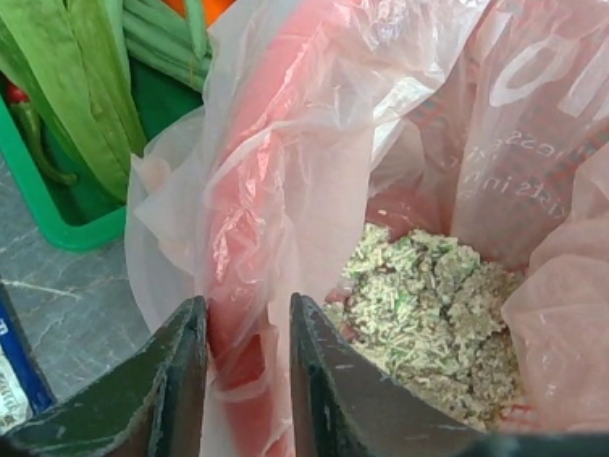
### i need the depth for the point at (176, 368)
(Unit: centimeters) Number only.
9.9

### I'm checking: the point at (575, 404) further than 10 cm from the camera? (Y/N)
Y.

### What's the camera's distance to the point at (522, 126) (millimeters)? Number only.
287

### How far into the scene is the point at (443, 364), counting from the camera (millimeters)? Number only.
376

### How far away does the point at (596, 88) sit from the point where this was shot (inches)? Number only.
10.3

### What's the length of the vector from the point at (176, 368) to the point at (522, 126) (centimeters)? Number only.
23.1

